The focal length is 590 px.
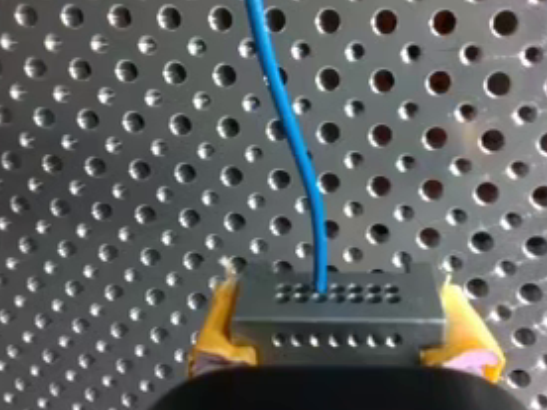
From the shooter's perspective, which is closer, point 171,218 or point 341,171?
point 341,171

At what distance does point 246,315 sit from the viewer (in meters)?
0.115

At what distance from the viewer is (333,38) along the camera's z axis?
0.214 m

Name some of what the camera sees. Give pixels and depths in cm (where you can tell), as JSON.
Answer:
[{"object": "grey connector", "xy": [339, 307], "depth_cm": 11.4}, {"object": "blue cable", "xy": [290, 133]}]

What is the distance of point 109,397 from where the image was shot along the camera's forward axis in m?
0.307

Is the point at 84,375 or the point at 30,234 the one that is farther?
the point at 84,375

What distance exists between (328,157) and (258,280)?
113mm

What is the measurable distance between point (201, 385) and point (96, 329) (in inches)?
8.84

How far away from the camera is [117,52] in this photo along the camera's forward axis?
24.0 cm

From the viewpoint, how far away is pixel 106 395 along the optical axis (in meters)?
0.307

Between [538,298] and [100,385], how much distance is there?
0.696ft

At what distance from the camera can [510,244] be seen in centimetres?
22.1

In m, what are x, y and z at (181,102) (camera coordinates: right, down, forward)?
(-0.036, -0.040, 0.239)

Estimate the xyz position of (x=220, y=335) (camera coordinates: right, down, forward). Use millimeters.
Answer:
(-10, 26, 119)

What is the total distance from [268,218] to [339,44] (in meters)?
0.076

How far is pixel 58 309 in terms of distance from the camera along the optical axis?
29.6 cm

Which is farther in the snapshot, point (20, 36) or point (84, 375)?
point (84, 375)

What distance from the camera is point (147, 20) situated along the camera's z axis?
0.232 meters
